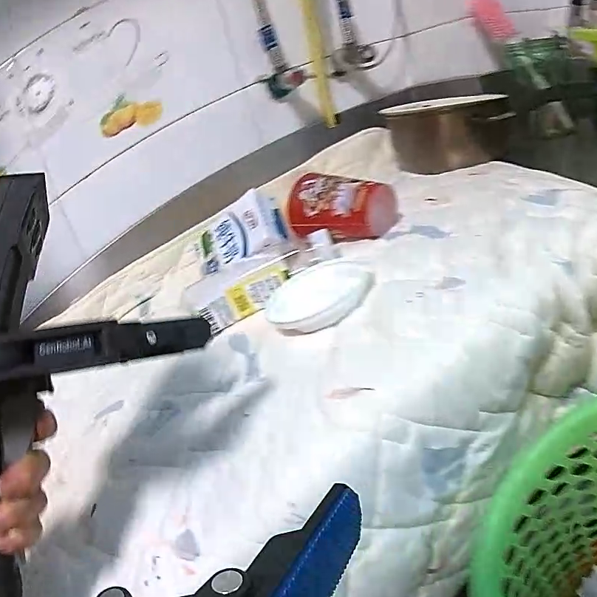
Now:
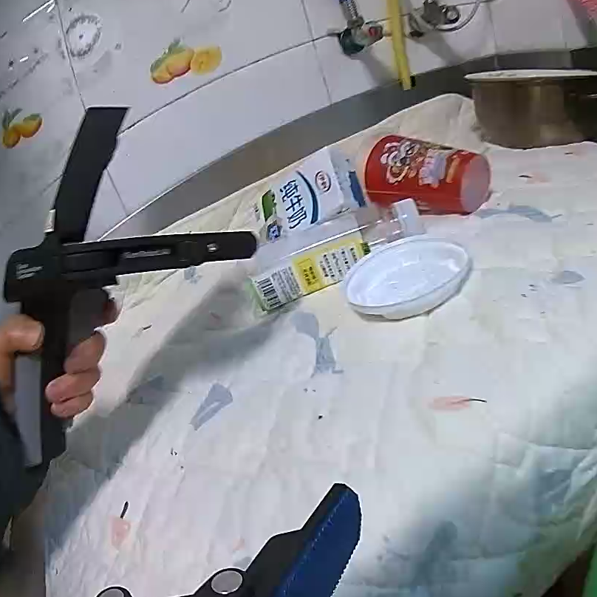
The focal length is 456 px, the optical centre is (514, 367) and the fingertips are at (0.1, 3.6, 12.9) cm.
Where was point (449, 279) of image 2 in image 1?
[349, 294]
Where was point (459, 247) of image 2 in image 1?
[363, 267]
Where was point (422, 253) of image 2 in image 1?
[333, 274]
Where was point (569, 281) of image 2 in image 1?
[451, 286]
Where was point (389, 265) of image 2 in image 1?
[303, 287]
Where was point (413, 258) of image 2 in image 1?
[323, 279]
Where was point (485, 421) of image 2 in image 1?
[372, 405]
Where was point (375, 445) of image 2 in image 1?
[287, 433]
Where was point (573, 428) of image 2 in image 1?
[452, 409]
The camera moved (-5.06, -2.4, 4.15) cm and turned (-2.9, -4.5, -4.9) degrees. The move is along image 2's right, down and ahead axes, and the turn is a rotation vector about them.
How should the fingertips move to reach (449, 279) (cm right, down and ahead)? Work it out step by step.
In image 1: (349, 294)
Lens distortion: too large to triangulate
Depth ≈ 30.6 cm
Right of the camera = (x - centre x) * depth / focal length = (449 - 514) * 30.6 / 456 = -4.4 cm
Down from the camera = (y - centre y) * depth / focal length = (279 - 367) * 30.6 / 456 = -5.9 cm
From the fingertips = (right, down, depth) - fingertips = (-4.4, -5.9, 30.6) - (0.1, 3.6, 12.9) = (-4.5, -9.5, 17.7) cm
Between the fingers? no
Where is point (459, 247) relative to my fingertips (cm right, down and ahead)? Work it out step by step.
In image 1: (363, 267)
Lens distortion: too large to triangulate
Depth ≈ 32.8 cm
Right of the camera ≈ -4.1 cm
Down from the camera ≈ -8.9 cm
From the fingertips = (right, down, depth) - fingertips = (-4.1, -8.9, 32.8) - (0.1, 3.6, 12.9) = (-4.2, -12.5, 19.9) cm
Between the fingers? no
